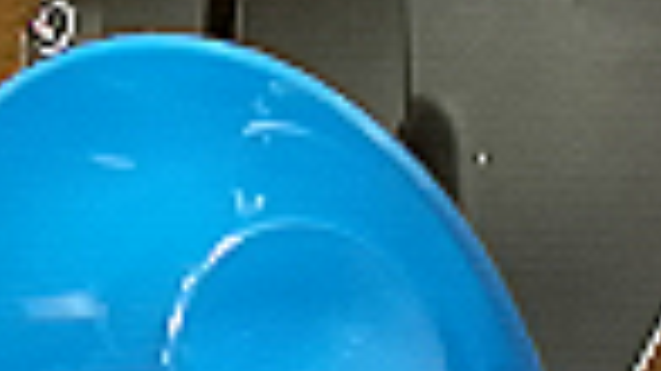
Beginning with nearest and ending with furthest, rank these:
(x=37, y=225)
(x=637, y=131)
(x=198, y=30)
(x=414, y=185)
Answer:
1. (x=414, y=185)
2. (x=37, y=225)
3. (x=637, y=131)
4. (x=198, y=30)

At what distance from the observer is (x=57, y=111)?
15.7 cm

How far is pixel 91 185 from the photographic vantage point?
17.6 centimetres

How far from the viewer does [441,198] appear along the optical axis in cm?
10.8

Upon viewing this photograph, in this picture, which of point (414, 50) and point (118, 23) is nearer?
point (414, 50)

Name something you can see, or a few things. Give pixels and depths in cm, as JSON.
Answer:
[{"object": "blue bowl", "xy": [192, 300], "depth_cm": 19.6}]

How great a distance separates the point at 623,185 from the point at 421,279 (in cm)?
27.8

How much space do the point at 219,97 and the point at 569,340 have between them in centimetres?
30.1

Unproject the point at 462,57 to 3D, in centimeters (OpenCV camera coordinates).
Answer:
(9.7, -9.5, 44.1)

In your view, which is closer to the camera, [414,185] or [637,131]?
[414,185]

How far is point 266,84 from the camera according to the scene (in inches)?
5.24

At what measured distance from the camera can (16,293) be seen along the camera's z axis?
0.593ft

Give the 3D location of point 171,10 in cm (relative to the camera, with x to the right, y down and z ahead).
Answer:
(-14.3, -16.2, 58.5)

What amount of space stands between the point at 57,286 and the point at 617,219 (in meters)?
0.32

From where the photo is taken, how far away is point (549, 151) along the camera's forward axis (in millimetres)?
400

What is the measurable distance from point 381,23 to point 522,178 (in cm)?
19.7

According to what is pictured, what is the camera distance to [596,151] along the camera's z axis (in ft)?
1.27

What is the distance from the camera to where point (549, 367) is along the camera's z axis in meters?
0.37
